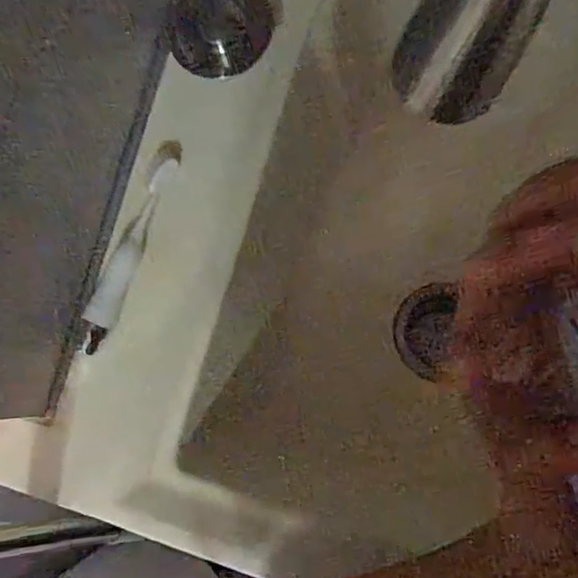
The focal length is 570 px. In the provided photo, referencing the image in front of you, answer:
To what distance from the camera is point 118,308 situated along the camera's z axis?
1.462 feet

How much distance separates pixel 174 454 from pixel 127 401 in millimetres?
57

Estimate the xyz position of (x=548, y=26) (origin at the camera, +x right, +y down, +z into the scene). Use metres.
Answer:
(0.219, -0.219, 0.513)

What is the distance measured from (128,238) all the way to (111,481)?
0.630 ft

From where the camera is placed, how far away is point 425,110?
27.5 cm

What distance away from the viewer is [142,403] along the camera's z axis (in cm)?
44.7

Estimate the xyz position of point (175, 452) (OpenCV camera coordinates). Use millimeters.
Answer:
(-92, 133, 445)

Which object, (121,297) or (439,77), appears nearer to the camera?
(439,77)

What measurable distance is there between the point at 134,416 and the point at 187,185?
0.190m

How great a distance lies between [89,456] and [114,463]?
0.066ft

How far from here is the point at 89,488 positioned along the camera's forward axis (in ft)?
1.395

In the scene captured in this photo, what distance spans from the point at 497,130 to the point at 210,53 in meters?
0.266

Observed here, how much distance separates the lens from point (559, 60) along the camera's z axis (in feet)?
1.712

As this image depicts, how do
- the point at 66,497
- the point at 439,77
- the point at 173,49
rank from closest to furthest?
1. the point at 439,77
2. the point at 66,497
3. the point at 173,49

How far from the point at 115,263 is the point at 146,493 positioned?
18.3 cm

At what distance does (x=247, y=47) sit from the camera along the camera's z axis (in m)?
0.486

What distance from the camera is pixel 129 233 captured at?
45.0 cm

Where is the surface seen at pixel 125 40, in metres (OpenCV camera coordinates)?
(-0.125, -0.188, 0.452)

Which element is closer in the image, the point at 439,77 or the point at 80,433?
the point at 439,77

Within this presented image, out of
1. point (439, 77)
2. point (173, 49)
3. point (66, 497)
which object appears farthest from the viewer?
point (173, 49)

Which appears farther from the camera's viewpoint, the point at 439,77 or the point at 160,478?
the point at 160,478

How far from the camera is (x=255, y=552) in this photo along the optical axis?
423 mm

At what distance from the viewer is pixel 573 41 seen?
512mm
